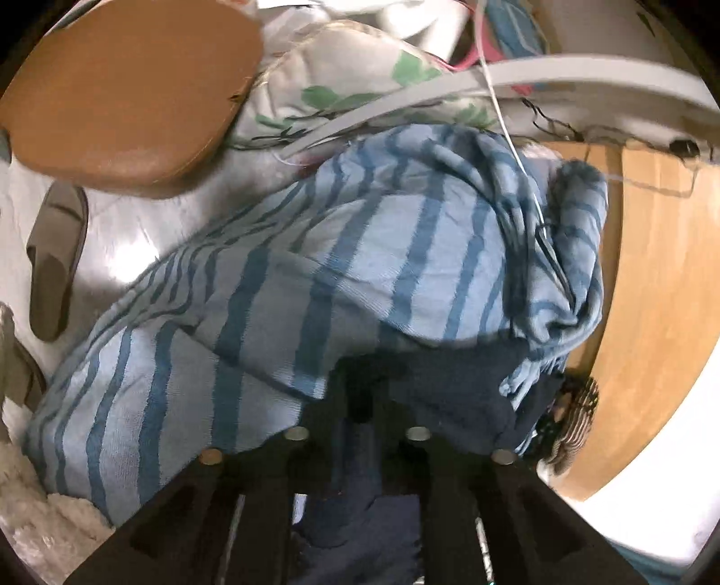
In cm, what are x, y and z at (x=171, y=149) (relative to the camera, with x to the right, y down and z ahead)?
(-18.4, -15.6, 19.4)

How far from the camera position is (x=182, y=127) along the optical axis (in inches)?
7.49

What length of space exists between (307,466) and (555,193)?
0.345 metres

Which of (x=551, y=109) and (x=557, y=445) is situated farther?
(x=557, y=445)

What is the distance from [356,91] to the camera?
0.676 feet

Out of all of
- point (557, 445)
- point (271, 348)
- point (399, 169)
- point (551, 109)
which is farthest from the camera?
point (557, 445)

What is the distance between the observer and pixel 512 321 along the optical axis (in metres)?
0.219

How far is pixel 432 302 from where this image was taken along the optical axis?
170 millimetres

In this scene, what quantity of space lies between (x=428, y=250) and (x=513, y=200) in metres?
0.092

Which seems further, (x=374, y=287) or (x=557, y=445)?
(x=557, y=445)

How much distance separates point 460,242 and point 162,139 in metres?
0.290

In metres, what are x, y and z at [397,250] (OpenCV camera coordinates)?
(0.024, -0.035, 0.167)

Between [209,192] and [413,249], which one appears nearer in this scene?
[413,249]

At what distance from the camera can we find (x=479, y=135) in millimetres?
200

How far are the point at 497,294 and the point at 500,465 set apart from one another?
173 millimetres

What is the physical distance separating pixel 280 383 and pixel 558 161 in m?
0.421

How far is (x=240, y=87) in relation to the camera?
202mm

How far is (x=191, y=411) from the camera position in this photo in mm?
117

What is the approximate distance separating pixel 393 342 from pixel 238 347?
0.086 m

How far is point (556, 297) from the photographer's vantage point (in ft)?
0.599

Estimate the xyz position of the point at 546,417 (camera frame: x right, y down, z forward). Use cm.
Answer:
(48.1, 28.0, 54.7)

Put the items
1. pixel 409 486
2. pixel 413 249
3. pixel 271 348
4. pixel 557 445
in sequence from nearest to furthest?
1. pixel 409 486
2. pixel 271 348
3. pixel 413 249
4. pixel 557 445

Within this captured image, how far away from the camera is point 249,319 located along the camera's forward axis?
13.9 cm
